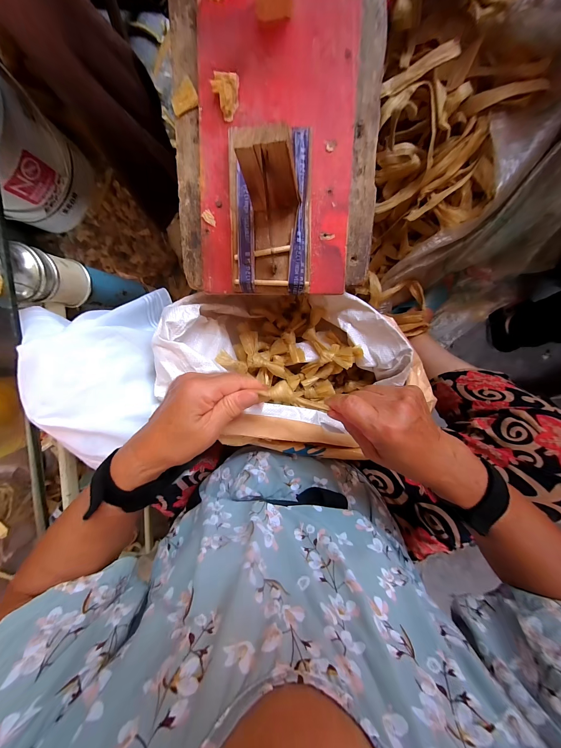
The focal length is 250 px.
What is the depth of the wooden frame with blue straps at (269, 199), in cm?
24.6
